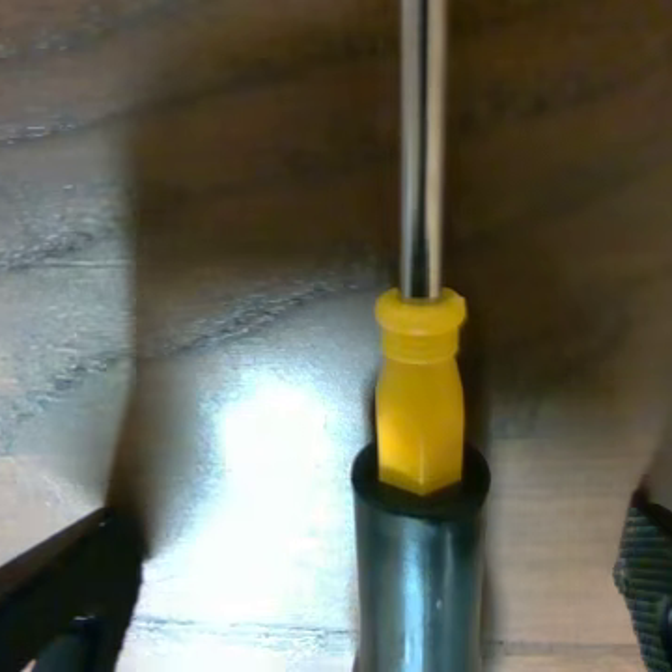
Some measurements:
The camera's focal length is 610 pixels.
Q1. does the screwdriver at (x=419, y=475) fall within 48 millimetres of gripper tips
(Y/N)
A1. Y

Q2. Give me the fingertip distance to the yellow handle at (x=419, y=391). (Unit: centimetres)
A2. ~3.9 centimetres

